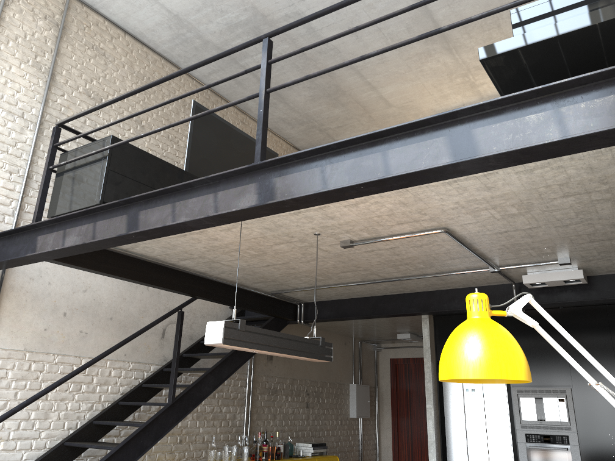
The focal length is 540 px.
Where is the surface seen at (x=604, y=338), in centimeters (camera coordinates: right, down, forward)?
(302, 110, 556)

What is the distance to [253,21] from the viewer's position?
584 cm

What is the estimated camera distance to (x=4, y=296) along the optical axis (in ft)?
15.0

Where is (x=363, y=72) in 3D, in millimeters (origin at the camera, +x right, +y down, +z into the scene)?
(704, -1995, 6694)

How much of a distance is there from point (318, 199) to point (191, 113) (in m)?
2.69

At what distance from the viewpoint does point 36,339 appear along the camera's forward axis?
474cm

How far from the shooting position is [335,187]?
95.1 inches

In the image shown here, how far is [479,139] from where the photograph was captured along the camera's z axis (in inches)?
85.0

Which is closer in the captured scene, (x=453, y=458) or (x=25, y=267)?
(x=25, y=267)

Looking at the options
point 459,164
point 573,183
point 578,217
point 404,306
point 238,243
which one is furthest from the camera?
point 404,306

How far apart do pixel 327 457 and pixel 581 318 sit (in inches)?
138

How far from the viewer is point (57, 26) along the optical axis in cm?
530

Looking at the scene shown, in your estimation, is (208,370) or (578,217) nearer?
(578,217)

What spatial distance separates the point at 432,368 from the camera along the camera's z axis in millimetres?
6355

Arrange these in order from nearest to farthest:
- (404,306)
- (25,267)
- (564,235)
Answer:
1. (564,235)
2. (25,267)
3. (404,306)

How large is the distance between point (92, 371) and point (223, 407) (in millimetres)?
1896

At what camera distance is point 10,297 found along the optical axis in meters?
4.60

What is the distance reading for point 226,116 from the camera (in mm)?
7367

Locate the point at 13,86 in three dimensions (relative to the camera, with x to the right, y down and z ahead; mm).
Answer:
(-2674, -1313, 4845)

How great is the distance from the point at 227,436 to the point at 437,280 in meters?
3.26

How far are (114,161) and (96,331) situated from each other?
86.9 inches

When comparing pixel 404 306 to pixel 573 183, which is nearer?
pixel 573 183

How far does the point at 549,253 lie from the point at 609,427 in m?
2.40
